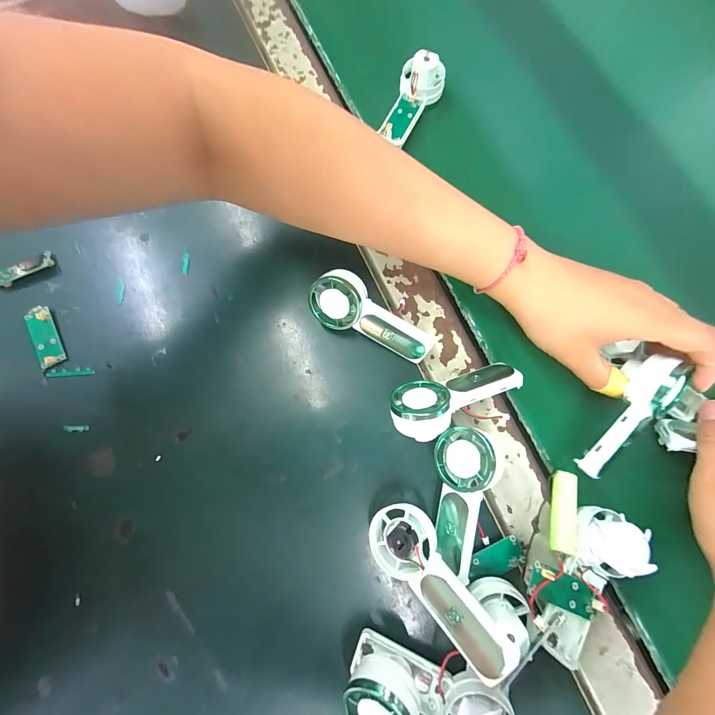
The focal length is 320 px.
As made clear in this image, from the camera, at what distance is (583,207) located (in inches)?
19.35

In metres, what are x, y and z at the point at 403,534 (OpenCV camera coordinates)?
(0.027, 0.106, 0.194)

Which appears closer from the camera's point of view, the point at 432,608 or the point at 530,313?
the point at 432,608

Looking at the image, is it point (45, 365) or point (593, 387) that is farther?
point (45, 365)

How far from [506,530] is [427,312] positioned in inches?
6.33

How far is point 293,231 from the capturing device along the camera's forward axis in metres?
0.264

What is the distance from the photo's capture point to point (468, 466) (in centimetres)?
20.1

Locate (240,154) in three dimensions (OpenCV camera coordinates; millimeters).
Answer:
(-61, -105, 168)

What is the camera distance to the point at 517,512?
0.721ft

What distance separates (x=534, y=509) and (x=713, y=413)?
127 millimetres

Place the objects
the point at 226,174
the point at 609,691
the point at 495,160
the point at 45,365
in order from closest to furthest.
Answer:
the point at 226,174
the point at 609,691
the point at 45,365
the point at 495,160

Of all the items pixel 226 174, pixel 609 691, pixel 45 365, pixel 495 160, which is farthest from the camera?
pixel 495 160

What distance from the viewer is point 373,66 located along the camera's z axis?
0.544 m

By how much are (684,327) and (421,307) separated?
154mm

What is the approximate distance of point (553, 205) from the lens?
50.0 centimetres

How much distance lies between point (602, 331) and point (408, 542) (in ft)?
0.571

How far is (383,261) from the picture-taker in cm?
26.2

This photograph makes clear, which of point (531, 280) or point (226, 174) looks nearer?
point (226, 174)

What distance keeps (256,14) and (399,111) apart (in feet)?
0.605

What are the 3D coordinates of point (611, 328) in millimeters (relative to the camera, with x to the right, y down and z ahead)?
(153, -18, 196)

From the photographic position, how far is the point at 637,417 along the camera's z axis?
0.673 feet

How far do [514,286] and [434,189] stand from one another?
0.256ft

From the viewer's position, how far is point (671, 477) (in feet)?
0.731
